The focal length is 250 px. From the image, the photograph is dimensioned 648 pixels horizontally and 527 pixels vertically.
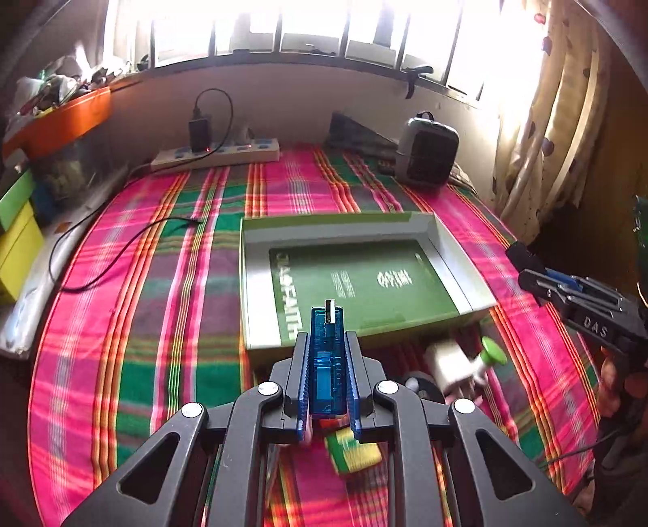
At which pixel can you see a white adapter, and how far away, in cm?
(450, 365), 17.6 cm

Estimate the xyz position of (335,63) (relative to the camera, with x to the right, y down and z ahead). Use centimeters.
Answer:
(2.4, -45.6, 39.3)

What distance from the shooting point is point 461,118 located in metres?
0.514

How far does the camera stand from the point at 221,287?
22.9 centimetres

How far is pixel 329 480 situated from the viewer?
131 mm

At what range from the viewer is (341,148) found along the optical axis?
522mm

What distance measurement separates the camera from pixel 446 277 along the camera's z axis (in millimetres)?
277

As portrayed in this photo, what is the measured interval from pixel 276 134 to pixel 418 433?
1.911 feet

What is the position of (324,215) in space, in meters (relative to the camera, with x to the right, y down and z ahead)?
(0.001, -0.066, 0.270)

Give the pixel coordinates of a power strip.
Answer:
[215, 156]

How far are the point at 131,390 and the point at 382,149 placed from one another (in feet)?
1.970

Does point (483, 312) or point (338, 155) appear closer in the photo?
point (483, 312)

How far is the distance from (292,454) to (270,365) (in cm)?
7.1

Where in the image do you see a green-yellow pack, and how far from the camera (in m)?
[354, 450], 0.123 m

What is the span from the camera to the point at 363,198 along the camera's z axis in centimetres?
37.7

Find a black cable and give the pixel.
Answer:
(119, 255)

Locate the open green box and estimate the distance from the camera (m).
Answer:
[259, 284], 0.236 m

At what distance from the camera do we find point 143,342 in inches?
6.93

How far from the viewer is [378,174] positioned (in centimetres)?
45.5

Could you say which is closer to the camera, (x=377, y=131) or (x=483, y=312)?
(x=483, y=312)

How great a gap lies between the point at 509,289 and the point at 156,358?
0.426 m

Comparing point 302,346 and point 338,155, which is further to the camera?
point 338,155
